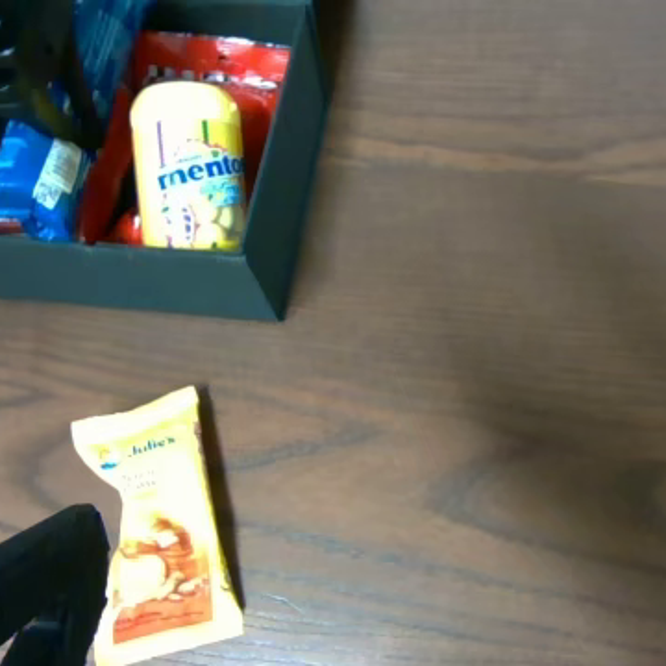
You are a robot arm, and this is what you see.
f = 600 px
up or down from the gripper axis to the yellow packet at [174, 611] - Down
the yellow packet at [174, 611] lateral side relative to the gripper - Left
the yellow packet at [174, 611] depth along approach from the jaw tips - 5.1 in
